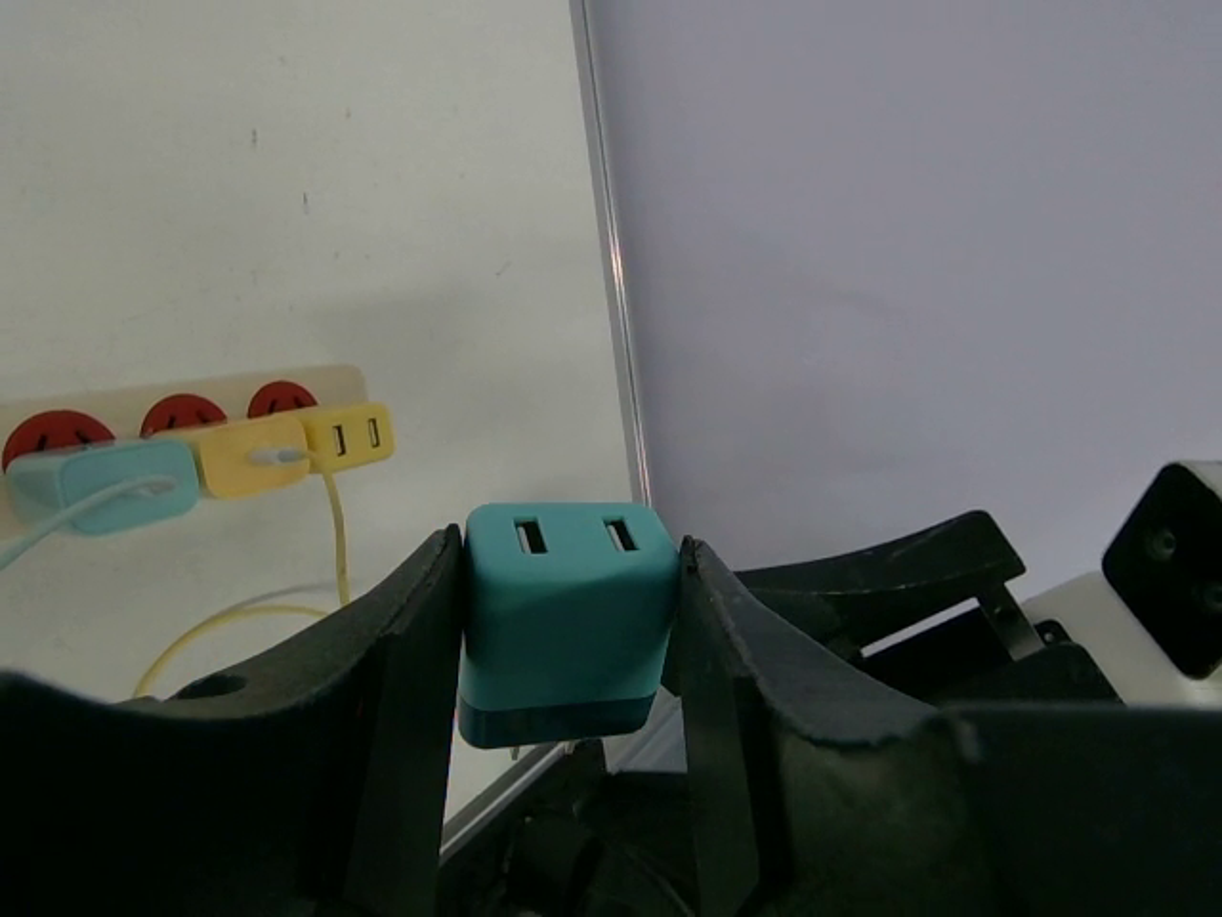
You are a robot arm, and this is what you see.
**Question:** How wide is the yellow plug near (354, 434), so I know how far to open the claw?
1) 12mm 2) 26mm 3) 6mm 4) 53mm
**Answer:** 2

**Question:** Can you tell me which is farther away, the yellow plug near (354, 434) or the teal plug adapter near (48, 482)?
1) the teal plug adapter 2) the yellow plug
**Answer:** 2

